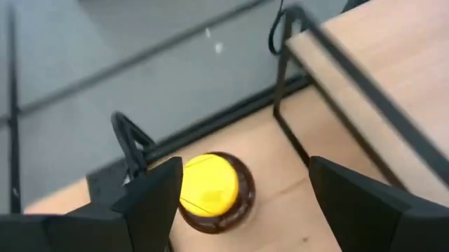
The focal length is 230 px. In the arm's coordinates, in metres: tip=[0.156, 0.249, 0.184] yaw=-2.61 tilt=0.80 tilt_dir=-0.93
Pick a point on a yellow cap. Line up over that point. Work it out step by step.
Yellow cap: at (210, 190)
Spot straight below the gripper: (251, 196)
Offset right in the picture ≈ -0.029 m
Offset up in the picture ≈ 0.000 m
Picture right, in the arm's axes = (cos(yaw), sin(yaw)) = (cos(-2.61), sin(-2.61)) = (-0.862, -0.507)
Picture up, in the arm's axes = (-sin(yaw), cos(yaw)) = (0.507, -0.862)
Move = offset right × picture right + offset up × picture up = -0.029 × (-0.862, -0.507) + 0.000 × (0.507, -0.862) = (0.025, 0.015) m
New position = tip + move = (0.156, 0.249) + (0.025, 0.015) = (0.181, 0.264) m
Length of the move = √(0.025² + 0.015²) = 0.029 m
Lined up before moving (within 0.02 m)? 0.029 ≥ 0.02, so no
